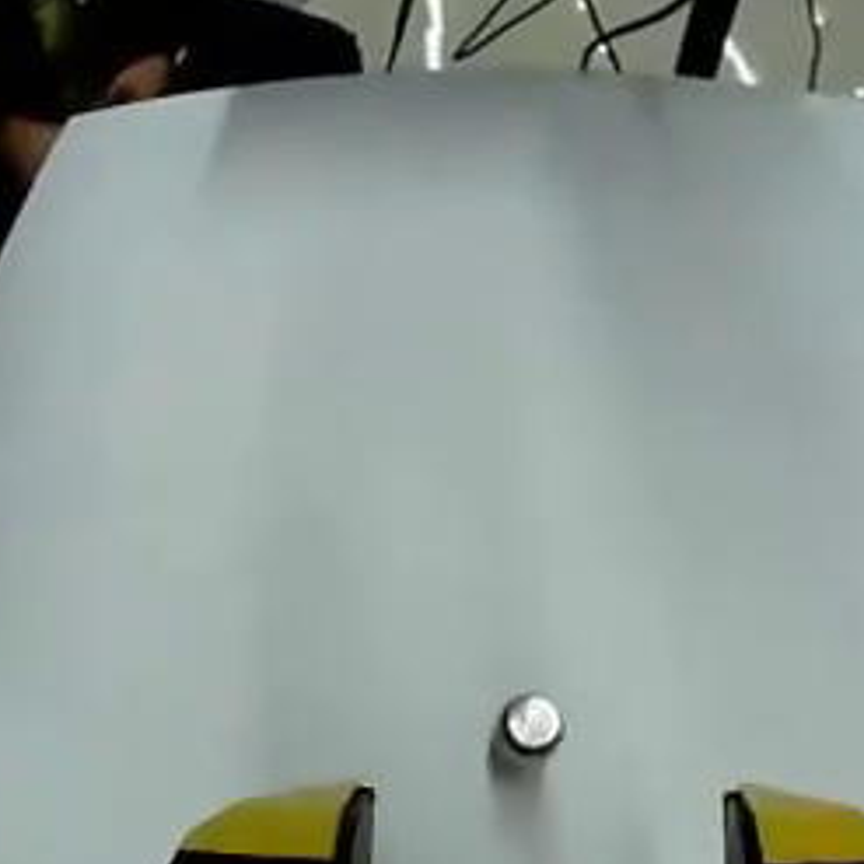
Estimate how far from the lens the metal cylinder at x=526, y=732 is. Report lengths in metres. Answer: 0.153 m.
